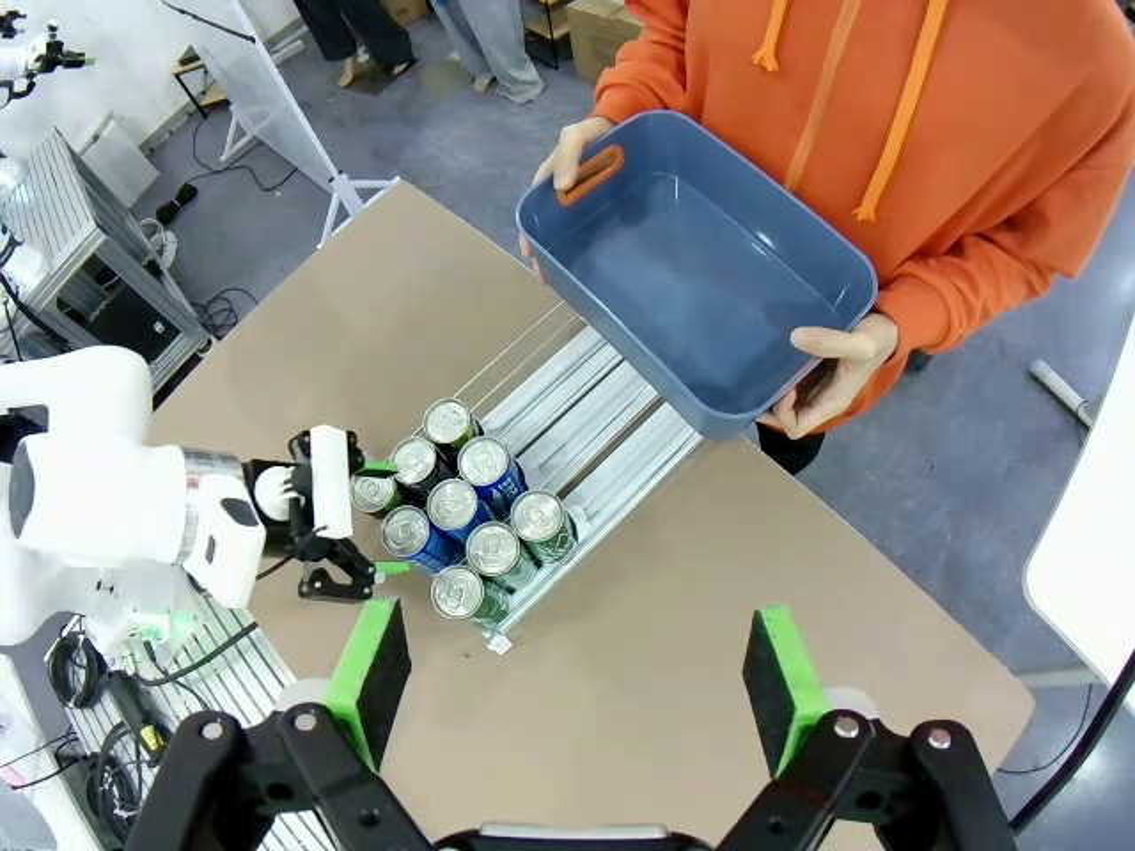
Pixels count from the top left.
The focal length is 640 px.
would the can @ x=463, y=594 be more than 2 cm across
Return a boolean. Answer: True
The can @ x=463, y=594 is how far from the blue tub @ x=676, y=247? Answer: 39.6 cm
